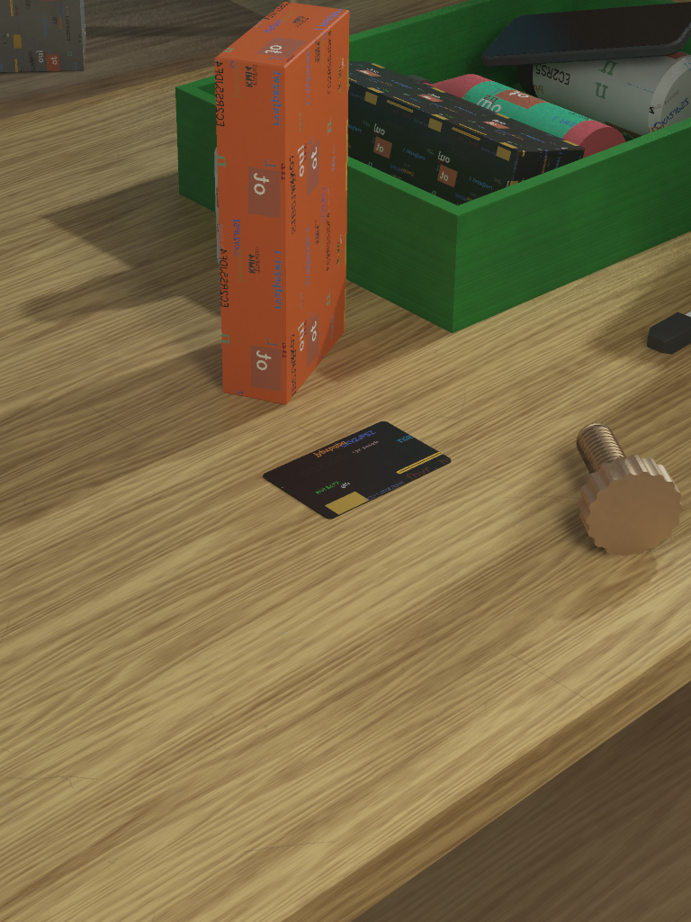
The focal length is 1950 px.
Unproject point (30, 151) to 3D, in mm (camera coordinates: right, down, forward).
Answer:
(-220, -215, 1361)

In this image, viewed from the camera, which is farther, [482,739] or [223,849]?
[482,739]

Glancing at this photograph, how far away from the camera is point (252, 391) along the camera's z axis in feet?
3.508

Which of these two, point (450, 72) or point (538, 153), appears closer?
point (538, 153)

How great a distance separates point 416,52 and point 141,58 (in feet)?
0.750

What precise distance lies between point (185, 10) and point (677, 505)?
0.807 meters

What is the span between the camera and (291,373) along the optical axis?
106.4 cm

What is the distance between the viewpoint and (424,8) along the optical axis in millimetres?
1628

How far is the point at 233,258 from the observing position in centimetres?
103.1

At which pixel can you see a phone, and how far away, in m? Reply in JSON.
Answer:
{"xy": [592, 35], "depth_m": 1.339}

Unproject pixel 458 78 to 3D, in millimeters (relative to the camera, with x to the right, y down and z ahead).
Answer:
(76, -257, 1315)

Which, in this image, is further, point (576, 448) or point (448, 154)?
point (448, 154)

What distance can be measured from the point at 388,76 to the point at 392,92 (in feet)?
0.152

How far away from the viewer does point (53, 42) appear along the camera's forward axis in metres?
1.450

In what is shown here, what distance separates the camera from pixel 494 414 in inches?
41.75

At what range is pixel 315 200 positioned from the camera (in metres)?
1.045

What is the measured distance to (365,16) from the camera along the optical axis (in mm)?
1609

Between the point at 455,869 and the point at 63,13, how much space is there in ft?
2.595

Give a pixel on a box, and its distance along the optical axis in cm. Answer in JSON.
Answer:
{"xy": [282, 198], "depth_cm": 100.2}
